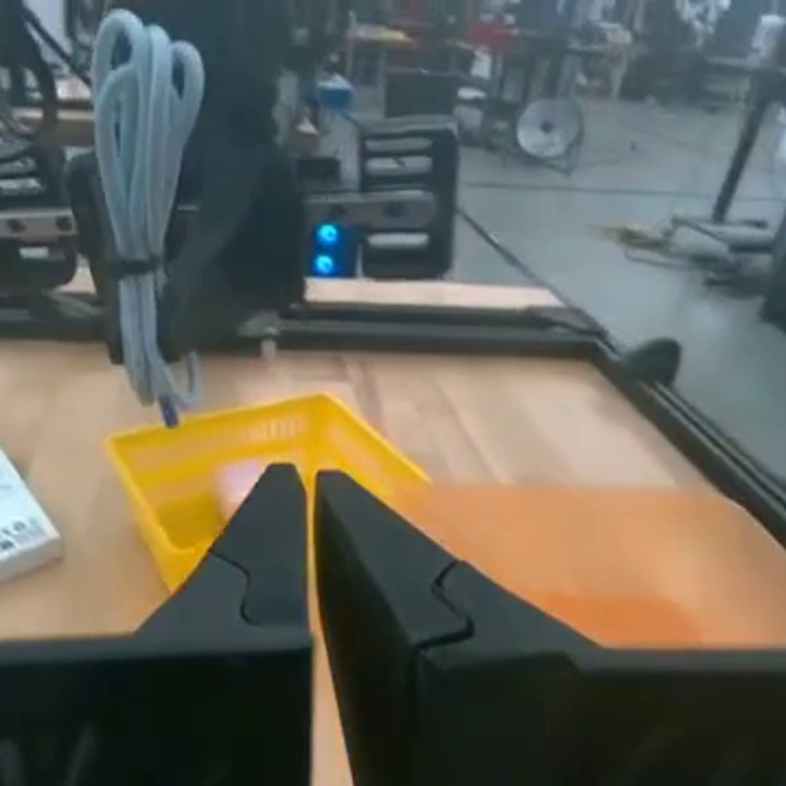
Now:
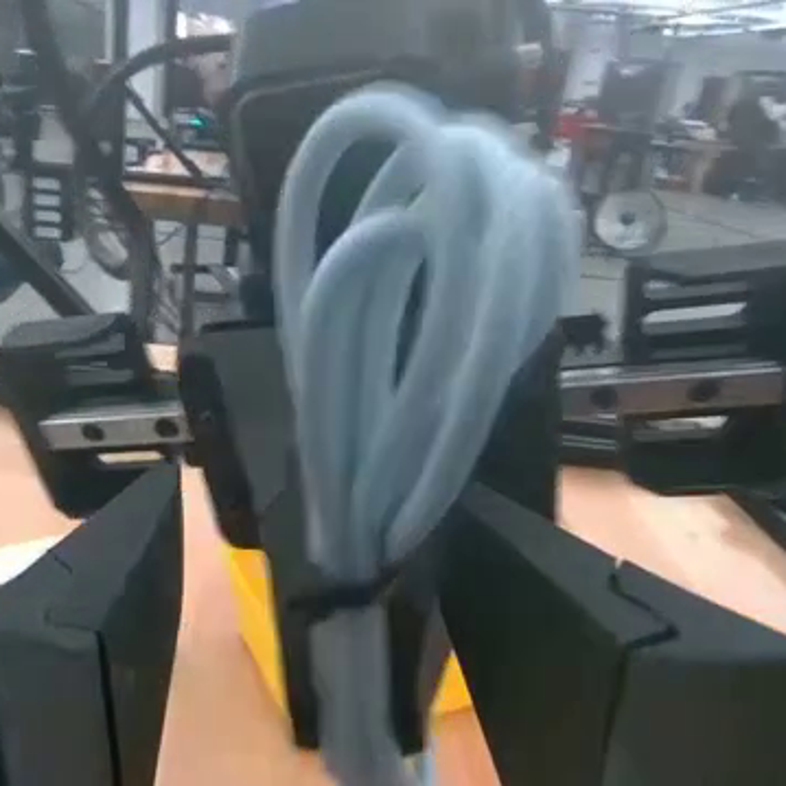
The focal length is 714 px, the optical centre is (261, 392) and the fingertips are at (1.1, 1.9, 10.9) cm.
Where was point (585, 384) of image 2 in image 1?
[323, 202]
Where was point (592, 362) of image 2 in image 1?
[330, 189]
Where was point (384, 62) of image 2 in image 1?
out of view
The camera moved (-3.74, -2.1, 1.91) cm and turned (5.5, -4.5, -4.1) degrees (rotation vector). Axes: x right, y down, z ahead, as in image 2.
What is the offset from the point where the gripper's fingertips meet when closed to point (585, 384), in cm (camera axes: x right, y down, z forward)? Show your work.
In image 1: (323, 202)
Lens distortion: small
Without the rotation = (323, 202) rotated by (-5.5, 4.5, 4.1) degrees = (389, 279)
Disparity in x = 389 - 585 = -196 px
Pixels from centre = 389 - 261 = 128 px
Depth = (focal length * move right - pixels from centre * move ahead) / disparity = (714 * (-3.74) - 128 * 1.91) / (-196) = (-2670.36 - 244.48) / (-196) = -2914.84 / (-196) = 14.9 cm
Right of the camera = (x - centre x) * depth / focal length = (585 - 261) * 14.9 / 714 = 6.8 cm
Down from the camera = (y - centre y) * depth / focal length = (384 - 392) * 14.9 / 714 = -0.2 cm
Offset = (right, down, depth) - fingertips = (6.8, -0.2, 14.9) - (1.1, 1.9, 10.9) = (5.7, -2.1, 4.0) cm
Between the fingers? no
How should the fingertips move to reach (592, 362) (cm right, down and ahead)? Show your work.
In image 1: (330, 189)
Lens distortion: small
Without the rotation = (330, 189) rotated by (-5.5, 4.5, 4.1) degrees = (397, 267)
Disparity in x = 397 - 592 = -195 px
Pixels from centre = 397 - 261 = 136 px
Depth = (focal length * move right - pixels from centre * move ahead) / disparity = (714 * (-3.74) - 136 * 1.91) / (-195) = (-2670.36 - 259.76) / (-195) = -2930.12 / (-195) = 15.0 cm
Right of the camera = (x - centre x) * depth / focal length = (592 - 261) * 15.0 / 714 = 7.0 cm
Down from the camera = (y - centre y) * depth / focal length = (362 - 392) * 15.0 / 714 = -0.6 cm
Offset = (right, down, depth) - fingertips = (7.0, -0.6, 15.0) - (1.1, 1.9, 10.9) = (5.9, -2.5, 4.1) cm
Between the fingers? no
